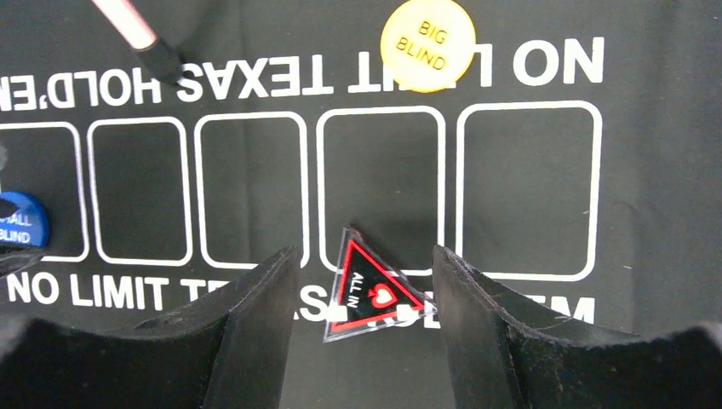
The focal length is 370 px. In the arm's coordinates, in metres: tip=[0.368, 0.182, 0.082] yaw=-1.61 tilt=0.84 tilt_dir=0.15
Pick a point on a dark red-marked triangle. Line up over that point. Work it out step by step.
Dark red-marked triangle: at (375, 291)
Going straight down, the gripper lands at: (387, 255)
Gap right in the picture ≈ -0.006 m
Gap up in the picture ≈ -0.020 m
Picture right, in the arm's axes = (cos(yaw), sin(yaw)) = (cos(-1.61), sin(-1.61)) = (-0.039, -0.999)
Picture up, in the arm's axes = (-sin(yaw), cos(yaw)) = (0.999, -0.039)
Move = gap right × picture right + gap up × picture up = -0.006 × (-0.039, -0.999) + (-0.020) × (0.999, -0.039) = (-0.020, 0.007) m
New position = tip + move = (0.368, 0.182) + (-0.020, 0.007) = (0.348, 0.189) m
Distance to move = √((-0.020)² + 0.007²) = 0.021 m
Lined up before moving (within 0.02 m)? 0.021 ≥ 0.02, so no
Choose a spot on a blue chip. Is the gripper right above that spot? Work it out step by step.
Blue chip: at (23, 226)
Going straight down, the gripper lands at: (387, 255)
Gap right in the picture ≈ -0.251 m
Gap up in the picture ≈ 0.014 m
Picture right, in the arm's axes = (cos(yaw), sin(yaw)) = (cos(-1.61), sin(-1.61)) = (-0.039, -0.999)
Picture up, in the arm's axes = (-sin(yaw), cos(yaw)) = (0.999, -0.039)
Move = gap right × picture right + gap up × picture up = -0.251 × (-0.039, -0.999) + 0.014 × (0.999, -0.039) = (0.024, 0.250) m
New position = tip + move = (0.368, 0.182) + (0.024, 0.250) = (0.392, 0.432) m
Distance to move = √(0.024² + 0.250²) = 0.251 m
Lined up (within 0.02 m)? 0.251 ≥ 0.02, so no
